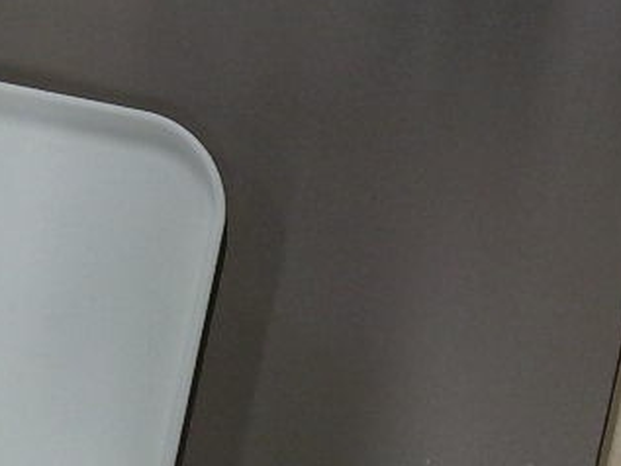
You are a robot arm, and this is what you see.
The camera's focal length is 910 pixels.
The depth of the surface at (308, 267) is 13.0 inches.
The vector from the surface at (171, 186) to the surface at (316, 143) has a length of 2.2 inches.
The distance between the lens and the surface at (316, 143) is 13.0 inches.
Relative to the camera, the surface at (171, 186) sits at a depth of 13.3 inches.
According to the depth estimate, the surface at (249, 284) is 13.2 inches from the camera.
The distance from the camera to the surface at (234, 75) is 13.2 inches.
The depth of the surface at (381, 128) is 12.9 inches.
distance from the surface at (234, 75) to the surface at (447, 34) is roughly 3.1 inches
